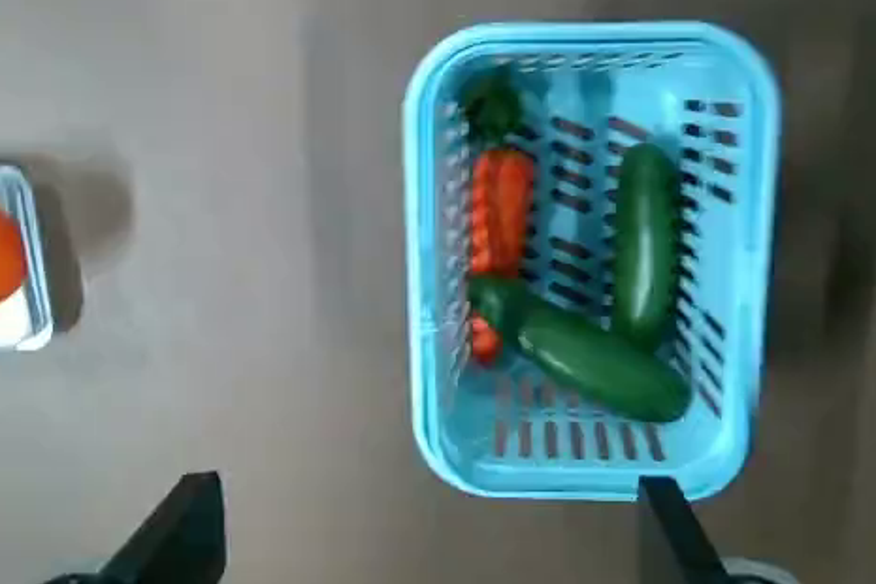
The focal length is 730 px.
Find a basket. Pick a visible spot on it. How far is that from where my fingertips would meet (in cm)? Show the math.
Where the fingertips would meet: pixel (435, 484), depth ≈ 15.6 cm
Basket: pixel (684, 85), depth ≈ 50.4 cm
Forward = object depth − fingertip depth = 50.4 − 15.6 = 34.8 cm
Right of the fingertips ≈ 15.3 cm
Down from the fingertips ≈ -15.4 cm
Distance = √(forward² + right² + down²) = √(34.8² + 15.3² + (-15.4)²) = 41.0 cm
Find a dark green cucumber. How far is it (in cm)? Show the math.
Pixel: (588, 358)
Edge pixels: (469, 294), (684, 412)
Span in the image = √((684 − 469)² + (412 − 294)²) = 245 px
Physical span ≈ 16.5 cm
Depth = focal length × physical span / span in the image = 730 × 16.5 / 245 = 49.2 cm
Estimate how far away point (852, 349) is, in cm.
56.1
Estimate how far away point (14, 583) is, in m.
0.655
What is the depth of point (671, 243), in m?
0.513
